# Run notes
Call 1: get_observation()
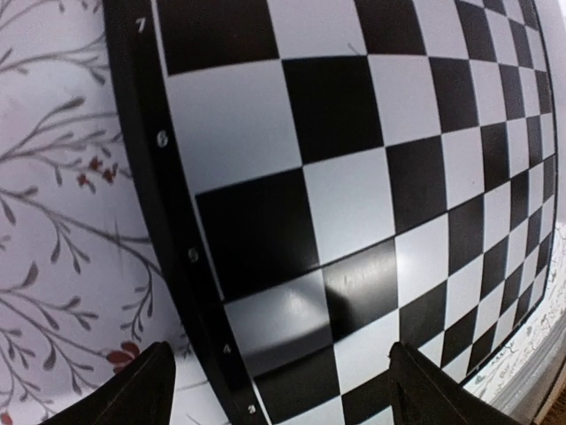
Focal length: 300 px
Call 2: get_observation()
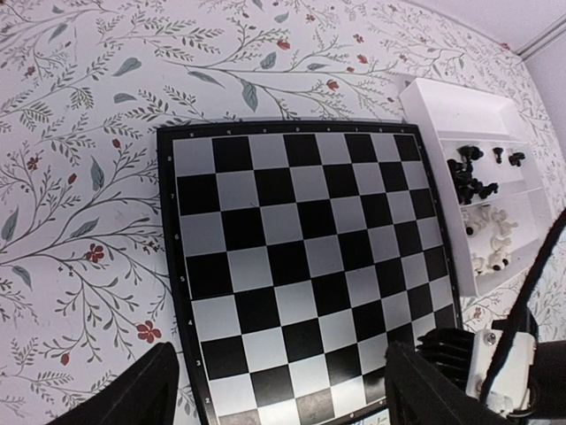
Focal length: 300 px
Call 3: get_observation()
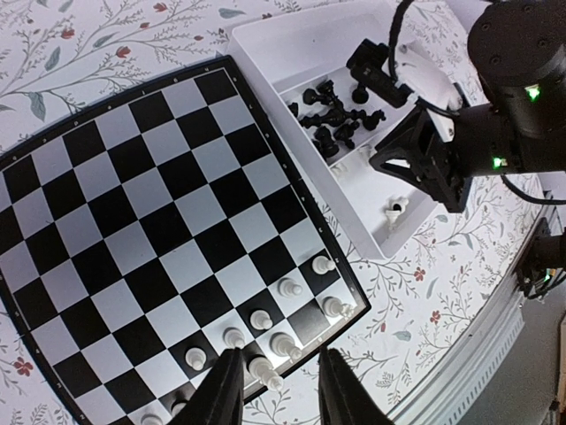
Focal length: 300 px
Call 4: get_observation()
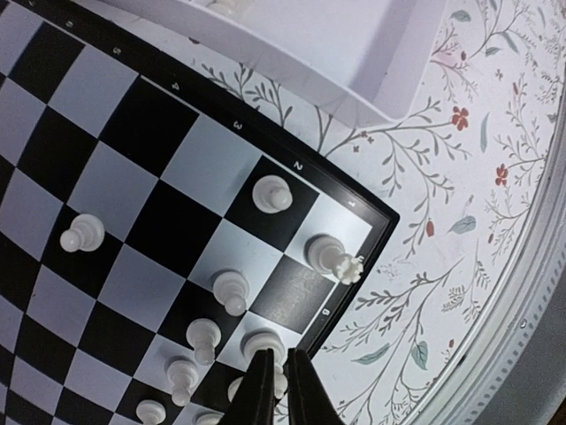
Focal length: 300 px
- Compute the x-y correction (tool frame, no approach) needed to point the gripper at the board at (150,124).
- Go 5.4 centimetres to the left and 6.9 centimetres up.
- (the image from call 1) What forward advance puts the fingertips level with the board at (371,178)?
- The board at (371,178): 2.9 centimetres.
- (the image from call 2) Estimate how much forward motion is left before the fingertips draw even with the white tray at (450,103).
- 34.4 centimetres.
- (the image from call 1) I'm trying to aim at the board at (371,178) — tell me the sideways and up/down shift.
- Jog 3.0 centimetres to the right and 5.5 centimetres up.
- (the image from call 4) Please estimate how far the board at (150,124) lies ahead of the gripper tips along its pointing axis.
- It's 5.4 centimetres.
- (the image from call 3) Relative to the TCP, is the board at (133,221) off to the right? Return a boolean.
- False
